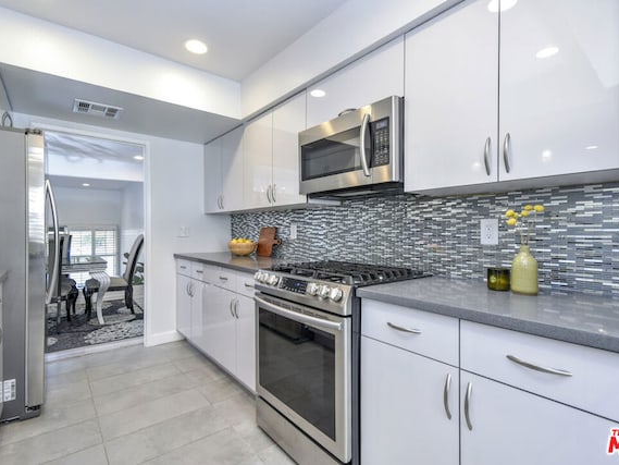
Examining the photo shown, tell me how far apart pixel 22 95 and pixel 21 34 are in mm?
543

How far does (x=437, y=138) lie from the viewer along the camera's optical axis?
1.48 meters

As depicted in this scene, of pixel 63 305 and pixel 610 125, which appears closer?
pixel 610 125

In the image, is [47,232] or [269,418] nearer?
[269,418]

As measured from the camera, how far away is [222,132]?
3.27 metres

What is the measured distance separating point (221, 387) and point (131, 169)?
5192 mm

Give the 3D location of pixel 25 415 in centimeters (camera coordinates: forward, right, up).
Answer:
(205, -173, -112)

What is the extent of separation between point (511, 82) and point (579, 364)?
979 millimetres

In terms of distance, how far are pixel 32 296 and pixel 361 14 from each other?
8.32 feet

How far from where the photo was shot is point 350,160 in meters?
1.84

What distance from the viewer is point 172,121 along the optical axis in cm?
294

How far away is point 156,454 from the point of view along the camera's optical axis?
174 cm

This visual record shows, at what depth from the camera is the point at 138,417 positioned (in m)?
2.08

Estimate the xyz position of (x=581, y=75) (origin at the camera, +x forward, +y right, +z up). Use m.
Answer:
(1.08, 0.88, 0.51)

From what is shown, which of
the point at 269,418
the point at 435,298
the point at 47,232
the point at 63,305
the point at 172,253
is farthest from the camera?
the point at 63,305

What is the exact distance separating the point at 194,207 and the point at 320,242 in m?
1.73

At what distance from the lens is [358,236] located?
2.29m

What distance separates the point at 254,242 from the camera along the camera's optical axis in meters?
3.41

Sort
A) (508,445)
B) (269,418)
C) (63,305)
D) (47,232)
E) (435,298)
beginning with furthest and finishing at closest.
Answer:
(63,305), (47,232), (269,418), (435,298), (508,445)

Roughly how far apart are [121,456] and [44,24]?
99.3 inches

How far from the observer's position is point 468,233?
168cm

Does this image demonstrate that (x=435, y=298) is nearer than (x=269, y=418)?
Yes

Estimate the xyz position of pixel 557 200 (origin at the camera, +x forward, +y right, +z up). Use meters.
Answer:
(1.39, 1.03, 0.13)
